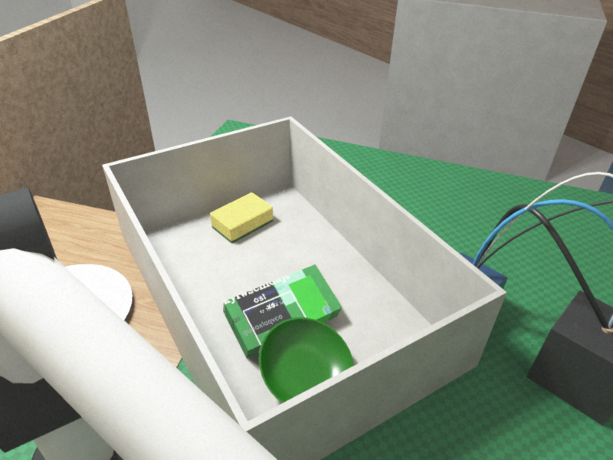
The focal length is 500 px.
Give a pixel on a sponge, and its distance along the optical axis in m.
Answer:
[241,217], 1.008 m

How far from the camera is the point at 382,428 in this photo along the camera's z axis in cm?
71.1

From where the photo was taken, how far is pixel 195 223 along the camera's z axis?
1.05m

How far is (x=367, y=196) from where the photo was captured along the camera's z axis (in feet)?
2.94

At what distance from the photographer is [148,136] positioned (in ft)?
5.13

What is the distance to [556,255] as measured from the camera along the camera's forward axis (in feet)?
3.29

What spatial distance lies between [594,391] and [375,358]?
1.146 feet

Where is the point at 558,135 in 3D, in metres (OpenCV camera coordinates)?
(1.245, -0.467, 2.446)

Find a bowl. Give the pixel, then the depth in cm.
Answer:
(301,356), 77.2 cm

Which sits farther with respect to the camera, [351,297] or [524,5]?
[524,5]

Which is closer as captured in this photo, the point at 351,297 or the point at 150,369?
the point at 150,369

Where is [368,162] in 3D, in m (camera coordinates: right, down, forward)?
(0.157, -0.173, 1.265)

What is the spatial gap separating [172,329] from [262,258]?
25.0cm

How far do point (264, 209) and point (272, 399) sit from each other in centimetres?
41.6

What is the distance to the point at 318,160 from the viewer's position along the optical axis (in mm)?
1015

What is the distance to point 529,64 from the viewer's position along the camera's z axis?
2.30 m

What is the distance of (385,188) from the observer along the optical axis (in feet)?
3.86

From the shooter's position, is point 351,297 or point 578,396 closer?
point 578,396

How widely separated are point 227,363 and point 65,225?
0.51 meters

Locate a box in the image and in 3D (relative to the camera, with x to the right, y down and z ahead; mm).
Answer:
[280,306], at (-43, 125, 814)
